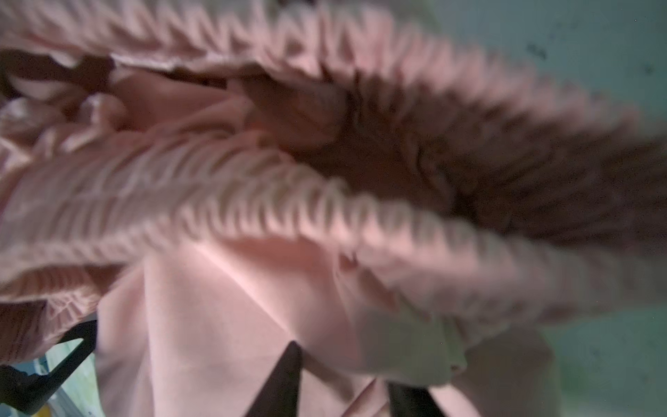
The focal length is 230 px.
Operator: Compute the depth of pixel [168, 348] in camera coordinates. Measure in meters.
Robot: Depth: 0.102 m.
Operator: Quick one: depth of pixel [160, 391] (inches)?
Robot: I'd say 4.1 in.
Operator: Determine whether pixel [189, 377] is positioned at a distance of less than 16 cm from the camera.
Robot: Yep.
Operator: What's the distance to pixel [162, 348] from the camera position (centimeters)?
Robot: 10.3 cm or so.
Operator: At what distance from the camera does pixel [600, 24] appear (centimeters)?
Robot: 6.2 cm from the camera.
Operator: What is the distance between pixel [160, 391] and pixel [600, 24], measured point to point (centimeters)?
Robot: 19.8 cm
